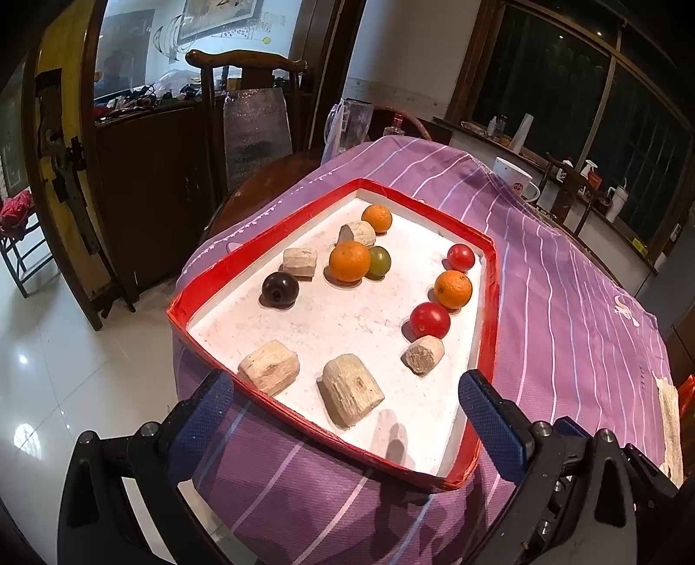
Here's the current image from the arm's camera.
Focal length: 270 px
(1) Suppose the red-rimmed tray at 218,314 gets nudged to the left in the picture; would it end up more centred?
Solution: no
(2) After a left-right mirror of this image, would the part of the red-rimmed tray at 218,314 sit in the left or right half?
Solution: right
